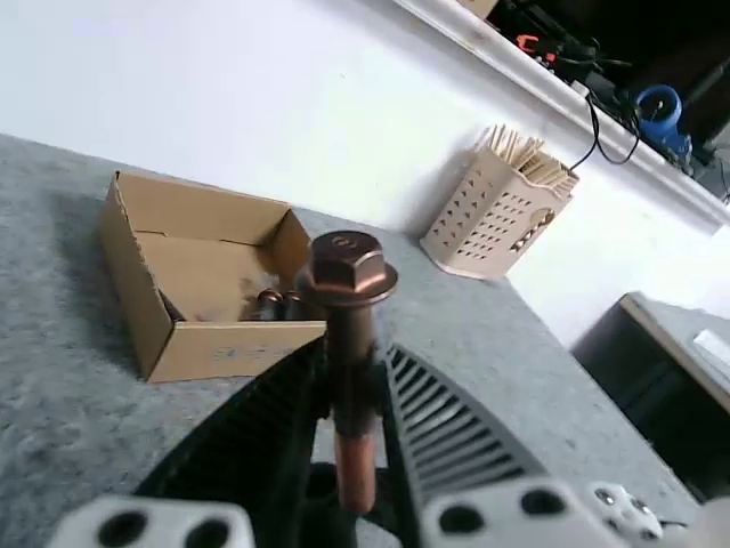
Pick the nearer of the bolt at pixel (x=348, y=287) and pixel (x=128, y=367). the bolt at pixel (x=348, y=287)
